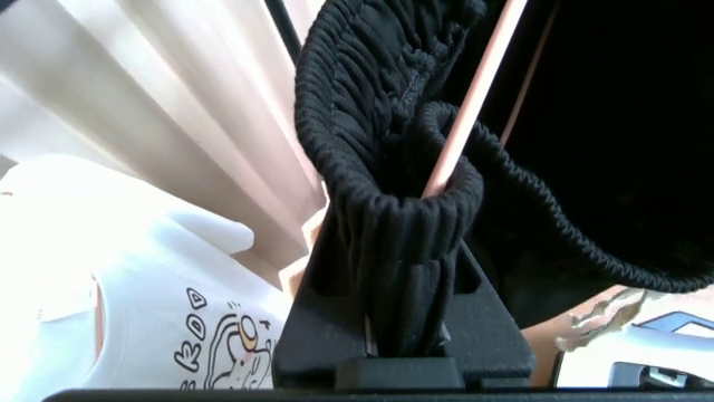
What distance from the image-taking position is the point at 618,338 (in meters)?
0.81

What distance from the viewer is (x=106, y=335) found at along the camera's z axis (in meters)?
0.31

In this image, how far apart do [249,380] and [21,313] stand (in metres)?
0.32

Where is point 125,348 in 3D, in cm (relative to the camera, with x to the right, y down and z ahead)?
(-21.0, 13.5, 33.0)

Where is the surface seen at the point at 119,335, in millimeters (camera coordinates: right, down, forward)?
(-214, 122, 329)

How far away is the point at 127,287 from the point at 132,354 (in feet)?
0.22

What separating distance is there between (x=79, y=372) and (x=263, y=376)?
0.32 meters

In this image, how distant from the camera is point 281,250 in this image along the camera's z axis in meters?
1.16

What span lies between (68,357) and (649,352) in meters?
1.03

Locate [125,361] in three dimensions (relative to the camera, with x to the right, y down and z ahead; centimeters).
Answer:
(-20.6, 14.4, 32.5)

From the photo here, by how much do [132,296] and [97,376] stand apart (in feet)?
0.29

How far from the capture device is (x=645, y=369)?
30.73 inches

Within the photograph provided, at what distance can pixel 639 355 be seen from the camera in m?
0.79

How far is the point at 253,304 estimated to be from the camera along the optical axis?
0.58 metres

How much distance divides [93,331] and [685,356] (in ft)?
3.49

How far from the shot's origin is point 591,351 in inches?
31.62

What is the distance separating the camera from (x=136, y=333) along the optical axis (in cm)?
35.2

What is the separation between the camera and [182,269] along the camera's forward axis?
1.504 feet
